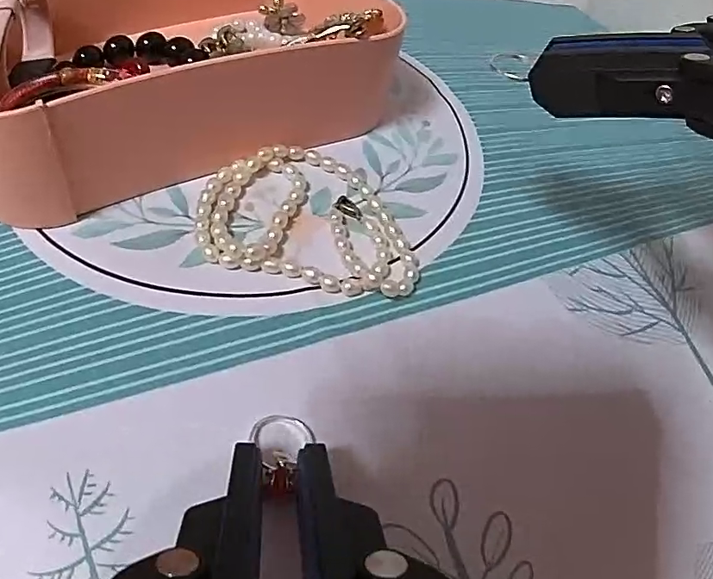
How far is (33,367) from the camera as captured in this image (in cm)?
12.9

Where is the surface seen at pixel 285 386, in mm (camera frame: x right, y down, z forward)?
(-19, 26, 142)

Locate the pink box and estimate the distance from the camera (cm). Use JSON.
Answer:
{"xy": [185, 115], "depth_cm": 15.9}

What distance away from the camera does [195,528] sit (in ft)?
0.279

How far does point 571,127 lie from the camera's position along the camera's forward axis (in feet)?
0.834

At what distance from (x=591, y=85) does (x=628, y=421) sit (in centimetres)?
10.4

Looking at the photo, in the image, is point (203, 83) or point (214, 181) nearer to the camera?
point (203, 83)

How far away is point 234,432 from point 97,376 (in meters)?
0.042

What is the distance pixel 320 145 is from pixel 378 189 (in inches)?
1.22

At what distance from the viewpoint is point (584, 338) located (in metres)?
0.172

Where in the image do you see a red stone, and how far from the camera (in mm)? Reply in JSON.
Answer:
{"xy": [278, 444], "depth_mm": 131}

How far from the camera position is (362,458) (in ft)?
0.437

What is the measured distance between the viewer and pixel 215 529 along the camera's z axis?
3.33 inches

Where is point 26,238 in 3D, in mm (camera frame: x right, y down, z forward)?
(-111, -19, 155)

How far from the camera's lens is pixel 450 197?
199 millimetres

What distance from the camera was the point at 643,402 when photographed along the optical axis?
0.161 meters

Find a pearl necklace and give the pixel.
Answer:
(302, 229)

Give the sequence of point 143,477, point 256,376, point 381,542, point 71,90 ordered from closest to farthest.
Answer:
1. point 381,542
2. point 143,477
3. point 256,376
4. point 71,90

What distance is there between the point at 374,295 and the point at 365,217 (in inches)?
1.27

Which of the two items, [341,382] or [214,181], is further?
[214,181]
